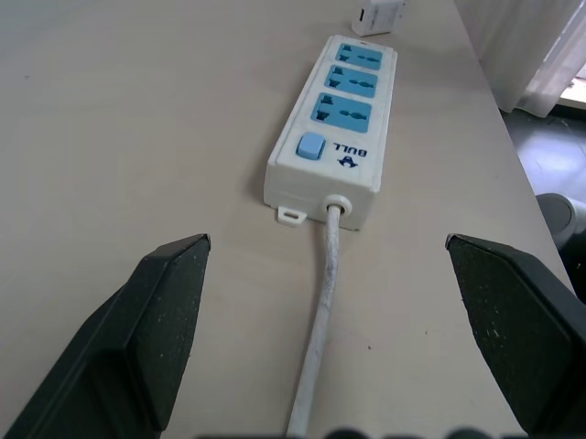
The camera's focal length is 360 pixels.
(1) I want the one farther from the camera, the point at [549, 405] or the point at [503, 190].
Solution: The more distant is the point at [503, 190].
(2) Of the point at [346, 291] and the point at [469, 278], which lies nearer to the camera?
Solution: The point at [469, 278] is nearer the lens.
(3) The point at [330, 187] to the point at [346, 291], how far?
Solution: The distance is about 5.0 cm.
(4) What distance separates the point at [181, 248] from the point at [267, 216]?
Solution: It comes to 10.8 cm.
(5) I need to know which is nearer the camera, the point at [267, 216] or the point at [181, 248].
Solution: That would be the point at [181, 248].
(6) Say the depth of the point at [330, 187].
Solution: About 17.4 cm from the camera.
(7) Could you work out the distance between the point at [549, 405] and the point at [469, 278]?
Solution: Just about 3.2 cm.
